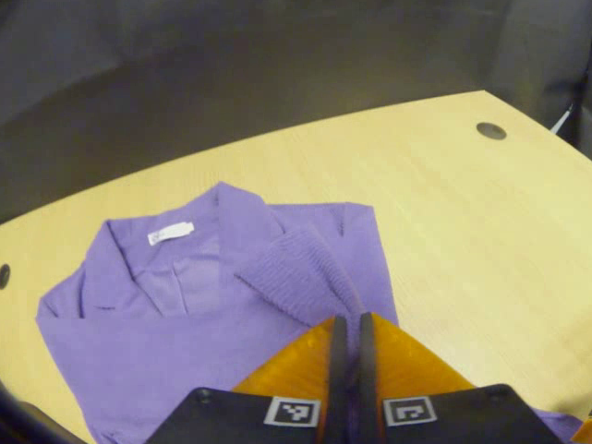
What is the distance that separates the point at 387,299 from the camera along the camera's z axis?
22.5cm

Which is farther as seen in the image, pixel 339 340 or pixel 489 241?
pixel 489 241

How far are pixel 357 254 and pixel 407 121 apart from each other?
29.0 centimetres

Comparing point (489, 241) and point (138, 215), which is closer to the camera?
point (489, 241)

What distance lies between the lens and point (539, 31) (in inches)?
9.99

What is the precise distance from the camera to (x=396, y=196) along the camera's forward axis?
31.9 cm

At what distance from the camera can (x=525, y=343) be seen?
18.4 centimetres

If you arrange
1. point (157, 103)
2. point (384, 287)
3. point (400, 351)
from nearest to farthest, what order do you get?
point (400, 351) < point (384, 287) < point (157, 103)

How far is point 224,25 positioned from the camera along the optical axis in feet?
0.83

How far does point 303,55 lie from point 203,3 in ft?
0.50

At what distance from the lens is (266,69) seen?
1.064 ft

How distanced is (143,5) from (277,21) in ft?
0.54

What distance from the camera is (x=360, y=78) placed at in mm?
363

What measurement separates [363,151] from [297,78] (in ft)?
0.47

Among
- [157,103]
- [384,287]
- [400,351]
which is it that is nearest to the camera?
[400,351]

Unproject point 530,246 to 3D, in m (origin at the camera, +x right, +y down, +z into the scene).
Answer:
(0.248, 0.040, 0.244)

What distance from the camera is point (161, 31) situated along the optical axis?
24.2 cm

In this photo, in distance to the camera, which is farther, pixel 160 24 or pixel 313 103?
pixel 313 103

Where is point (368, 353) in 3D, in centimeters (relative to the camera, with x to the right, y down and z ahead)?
(2.6, 6.1, 10.6)

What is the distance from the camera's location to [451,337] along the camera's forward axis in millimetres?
209

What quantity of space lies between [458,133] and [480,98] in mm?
179

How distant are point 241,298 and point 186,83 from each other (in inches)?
11.39

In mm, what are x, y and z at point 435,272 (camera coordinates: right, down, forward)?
(128, 58, 252)
